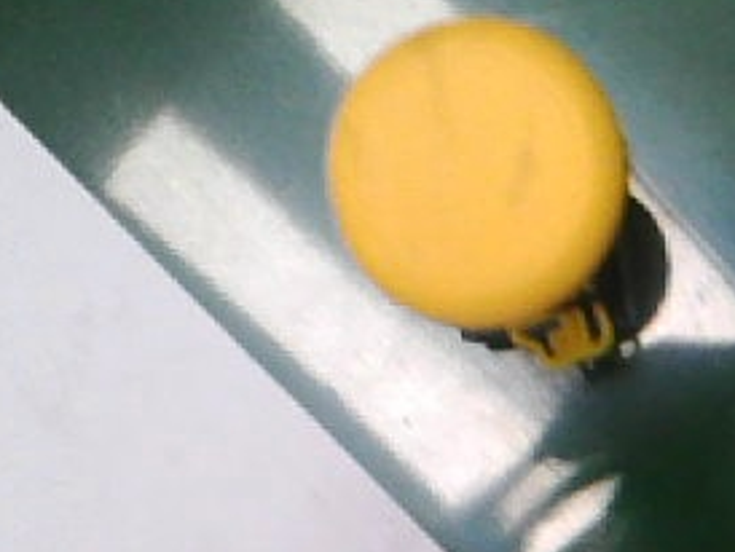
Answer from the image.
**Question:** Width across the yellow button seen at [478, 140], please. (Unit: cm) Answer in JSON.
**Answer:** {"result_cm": 3.3}

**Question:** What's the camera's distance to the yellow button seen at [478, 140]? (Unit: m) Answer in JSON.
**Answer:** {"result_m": 0.149}

